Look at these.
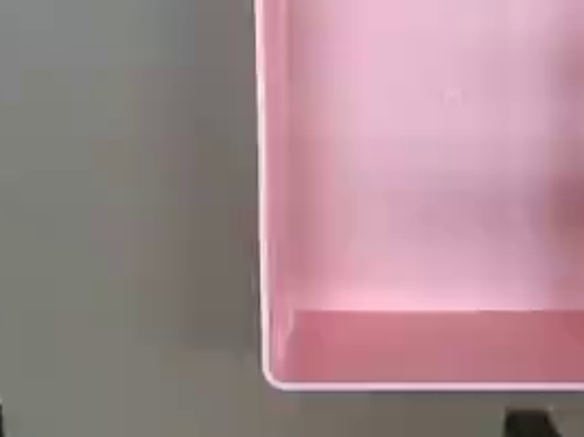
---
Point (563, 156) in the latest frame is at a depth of 563 millimetres.
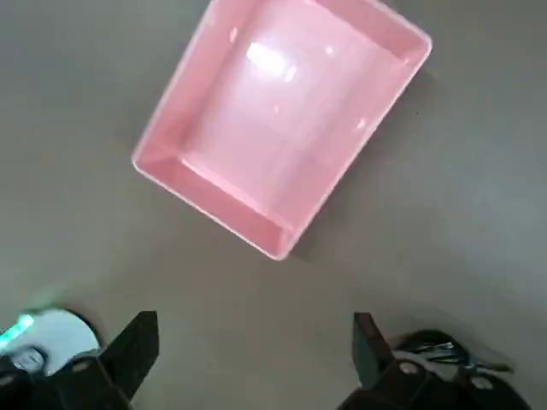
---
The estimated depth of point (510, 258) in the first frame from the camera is 584 millimetres.
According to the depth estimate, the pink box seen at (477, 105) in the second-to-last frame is 557 millimetres from the camera.
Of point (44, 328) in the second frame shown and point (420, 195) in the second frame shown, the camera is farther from point (44, 328) in the second frame shown.
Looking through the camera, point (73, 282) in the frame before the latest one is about 605 millimetres away.
